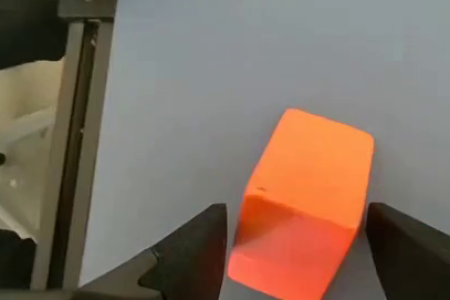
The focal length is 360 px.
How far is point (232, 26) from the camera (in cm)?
12.6
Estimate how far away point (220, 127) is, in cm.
12.3
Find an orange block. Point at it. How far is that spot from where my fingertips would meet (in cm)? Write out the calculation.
Where the fingertips would meet: pixel (296, 216), depth ≈ 10.9 cm
Orange block: pixel (302, 208), depth ≈ 8.8 cm
Ahead = object depth - fingertip depth = 8.8 - 10.9 = -2.1 cm
Right of the fingertips ≈ -0.1 cm
Down from the fingertips ≈ -0.6 cm
Total distance = sqrt(ahead^2 + right^2 + down^2) = sqrt((-2.1)^2 + (-0.1)^2 + (-0.6)^2) = 2.2 cm
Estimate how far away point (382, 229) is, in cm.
9.4
